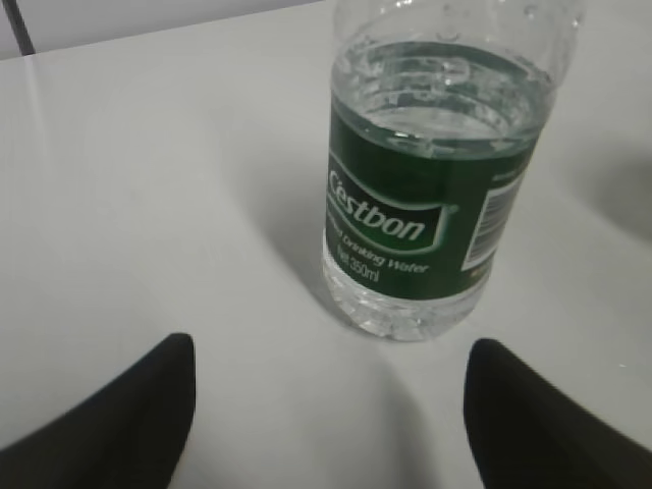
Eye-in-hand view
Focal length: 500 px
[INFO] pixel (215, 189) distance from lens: 24.9 centimeters
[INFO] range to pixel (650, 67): 36.3 centimeters
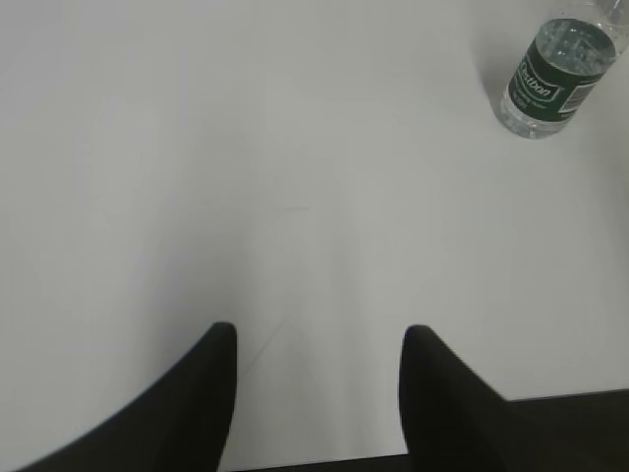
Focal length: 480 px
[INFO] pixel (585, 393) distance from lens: 31.4 centimeters
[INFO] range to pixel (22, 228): 39.3 centimeters
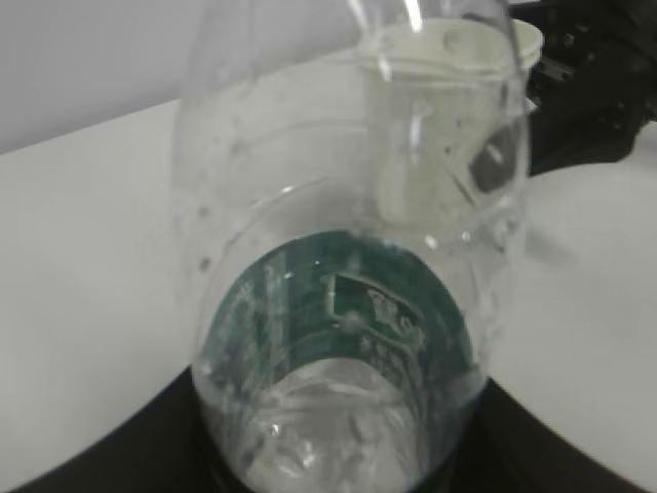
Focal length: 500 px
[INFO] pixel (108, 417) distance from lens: 19.2 centimeters
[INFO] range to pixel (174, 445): 7.6 centimeters
